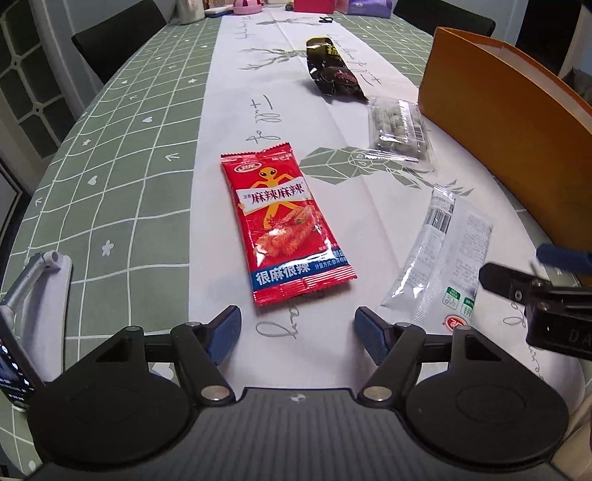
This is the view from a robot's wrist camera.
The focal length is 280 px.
Which of the counter near 130,155 and the white snack packet near 440,255 is at the greater distance from the camera?
(A) the white snack packet
(B) the counter

B

Estimate the distance from the camera to the spot at 152,312.
(A) 11 centimeters
(B) 16 centimeters

B

Pick the nearer of the spot at 157,437 and the red snack packet near 283,226.
(A) the spot at 157,437
(B) the red snack packet near 283,226

A

Could you estimate how far the black snack bag near 333,72 is from the camera?
(A) 27 centimeters
(B) 19 centimeters

A

Tell me how much more distant the spot at 243,95 is than the spot at 162,160.
(A) 1 centimeter
(B) 3 centimeters
(C) 6 centimeters
(D) 2 centimeters

C

camera to the spot at 101,181 distance pls
(A) 22 centimeters
(B) 12 centimeters

A

How far away from the viewer does the spot at 458,353 sit?
(A) 7 centimeters
(B) 4 centimeters

A

